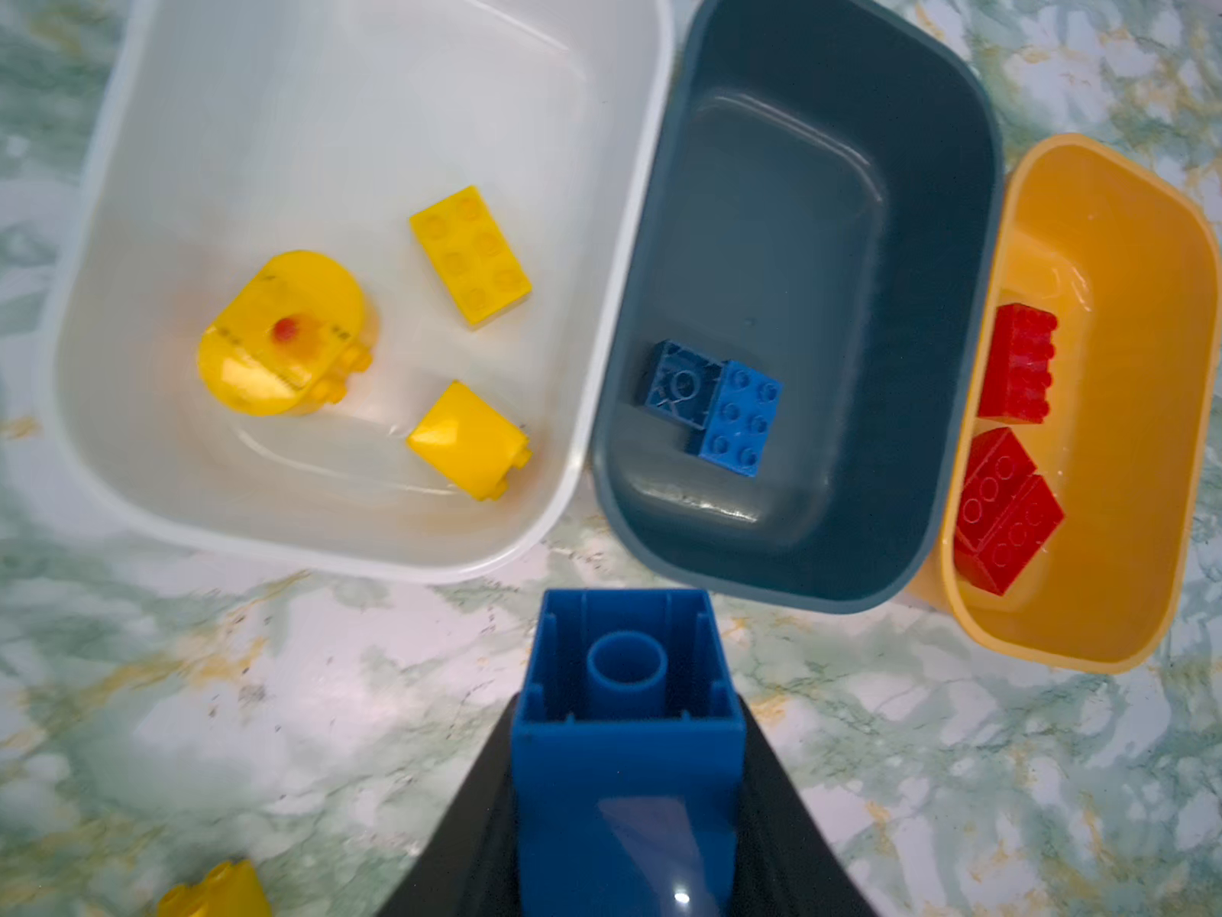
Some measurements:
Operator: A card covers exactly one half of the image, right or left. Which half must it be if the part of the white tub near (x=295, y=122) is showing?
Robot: Right.
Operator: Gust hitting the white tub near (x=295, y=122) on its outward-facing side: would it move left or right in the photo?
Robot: Right.
